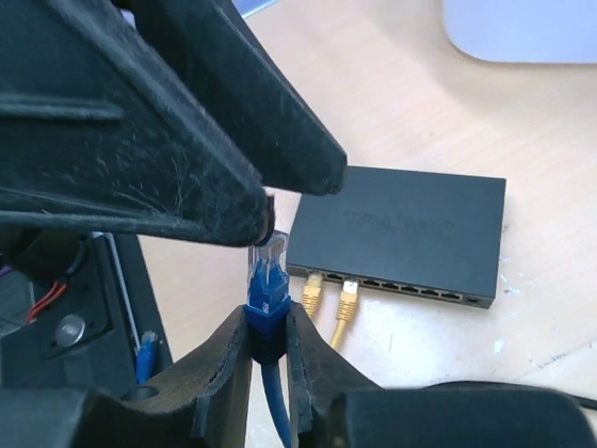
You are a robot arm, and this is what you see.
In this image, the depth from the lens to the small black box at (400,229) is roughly 32.3 centimeters.
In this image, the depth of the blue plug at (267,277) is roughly 12.2 centimeters.
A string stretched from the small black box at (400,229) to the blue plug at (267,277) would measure 22.3 centimeters.
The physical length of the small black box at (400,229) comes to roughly 15.5 centimeters.
